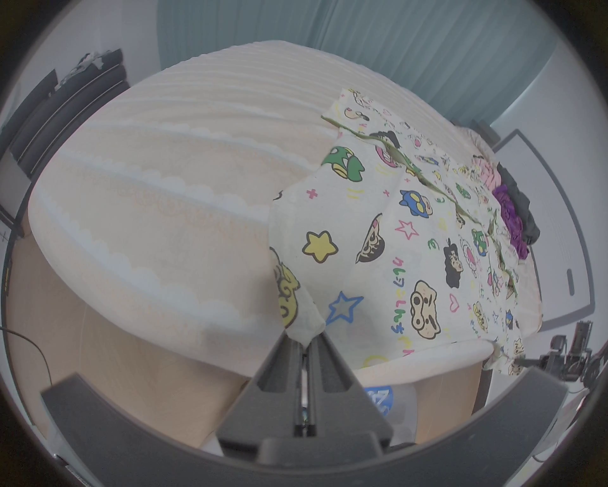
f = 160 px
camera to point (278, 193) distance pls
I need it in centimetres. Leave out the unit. 13.2
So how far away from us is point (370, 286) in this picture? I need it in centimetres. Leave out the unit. 12.3
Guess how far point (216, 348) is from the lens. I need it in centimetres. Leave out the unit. 8.5
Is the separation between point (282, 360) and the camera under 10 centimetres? yep
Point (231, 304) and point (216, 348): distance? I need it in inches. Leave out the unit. 1.2
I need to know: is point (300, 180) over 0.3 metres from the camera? nope
